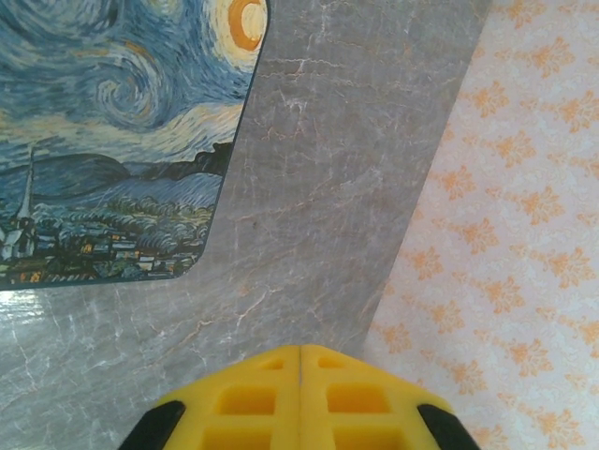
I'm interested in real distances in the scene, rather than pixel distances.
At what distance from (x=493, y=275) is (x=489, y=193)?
0.418 feet

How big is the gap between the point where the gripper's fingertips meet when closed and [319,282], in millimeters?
335

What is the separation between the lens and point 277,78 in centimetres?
26.9

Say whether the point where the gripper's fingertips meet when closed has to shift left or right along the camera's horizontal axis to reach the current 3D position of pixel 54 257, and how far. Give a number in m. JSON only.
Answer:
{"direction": "left", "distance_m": 0.080}

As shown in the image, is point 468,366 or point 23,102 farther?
point 468,366

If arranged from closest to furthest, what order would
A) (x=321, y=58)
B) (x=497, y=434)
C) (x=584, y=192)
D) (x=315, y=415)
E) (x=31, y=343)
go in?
(x=315, y=415) → (x=31, y=343) → (x=321, y=58) → (x=584, y=192) → (x=497, y=434)

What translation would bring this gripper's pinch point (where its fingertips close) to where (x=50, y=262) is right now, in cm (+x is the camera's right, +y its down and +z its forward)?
(-8.1, -2.3, 2.6)

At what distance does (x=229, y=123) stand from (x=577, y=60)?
60.5 cm

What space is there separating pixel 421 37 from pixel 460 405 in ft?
1.744

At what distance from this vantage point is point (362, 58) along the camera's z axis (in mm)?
341

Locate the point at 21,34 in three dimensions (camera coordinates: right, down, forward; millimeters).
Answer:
(-71, -50, 95)

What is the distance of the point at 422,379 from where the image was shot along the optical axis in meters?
0.608

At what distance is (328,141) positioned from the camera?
0.344 m

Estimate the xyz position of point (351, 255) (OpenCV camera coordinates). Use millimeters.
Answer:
(71, 37, 466)

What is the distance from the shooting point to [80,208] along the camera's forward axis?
4.78 inches

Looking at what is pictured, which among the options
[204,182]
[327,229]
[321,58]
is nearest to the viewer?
[204,182]

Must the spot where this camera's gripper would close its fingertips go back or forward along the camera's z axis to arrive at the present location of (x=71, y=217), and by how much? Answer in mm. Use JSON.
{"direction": "forward", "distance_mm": 26}

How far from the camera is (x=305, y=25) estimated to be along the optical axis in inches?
10.68

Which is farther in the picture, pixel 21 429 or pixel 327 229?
pixel 327 229

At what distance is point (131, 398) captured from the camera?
10.51 inches

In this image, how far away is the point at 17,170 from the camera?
10.4 cm

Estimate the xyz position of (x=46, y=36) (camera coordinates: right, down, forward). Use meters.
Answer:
(-0.067, -0.051, 0.099)

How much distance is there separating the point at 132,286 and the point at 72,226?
0.406 feet

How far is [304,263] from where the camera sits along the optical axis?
0.386m

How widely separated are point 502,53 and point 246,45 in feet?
1.955

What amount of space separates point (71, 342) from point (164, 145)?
0.152 meters

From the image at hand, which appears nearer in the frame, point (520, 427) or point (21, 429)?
point (21, 429)
